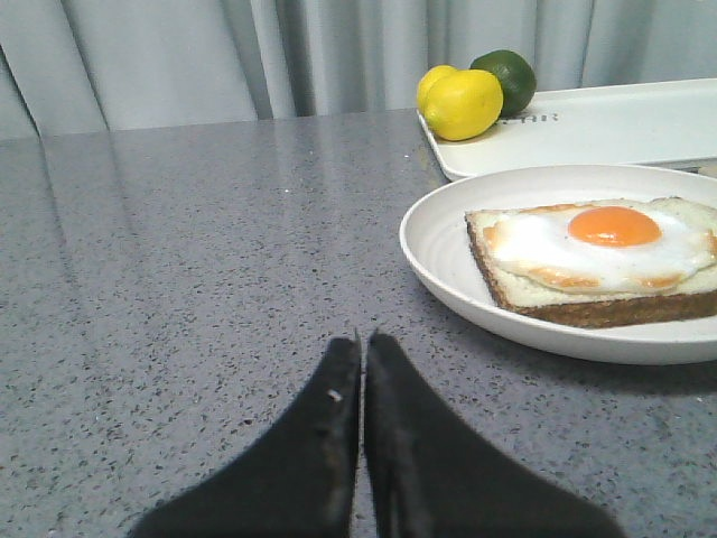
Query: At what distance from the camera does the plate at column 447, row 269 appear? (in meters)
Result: 0.296
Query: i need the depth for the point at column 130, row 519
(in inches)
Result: 7.0
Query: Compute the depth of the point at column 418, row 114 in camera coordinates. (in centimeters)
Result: 58.8
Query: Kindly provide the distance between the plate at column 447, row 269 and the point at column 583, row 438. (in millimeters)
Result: 123
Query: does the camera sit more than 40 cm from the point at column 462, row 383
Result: no
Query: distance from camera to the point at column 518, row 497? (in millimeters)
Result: 62
